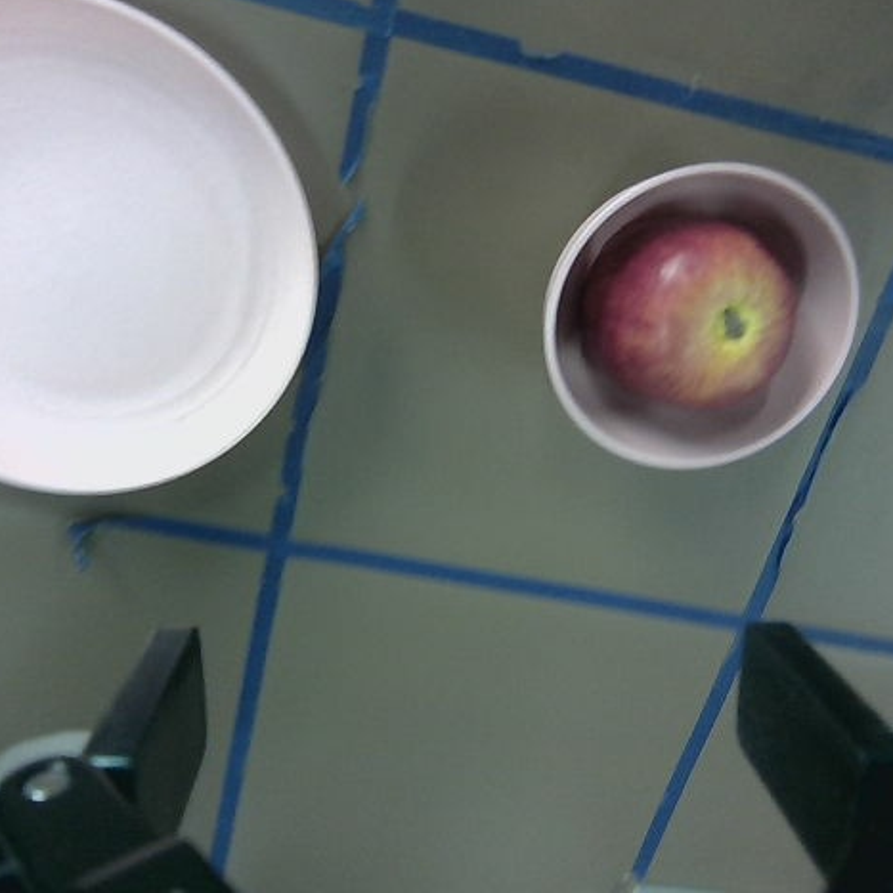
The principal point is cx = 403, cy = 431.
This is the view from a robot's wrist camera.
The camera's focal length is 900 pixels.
Question: What are the camera-frame x, y, z coordinates of the apple, in centimeters? The axes are x right, y down, z forward.
Answer: (10.3, -4.7, 32.2)

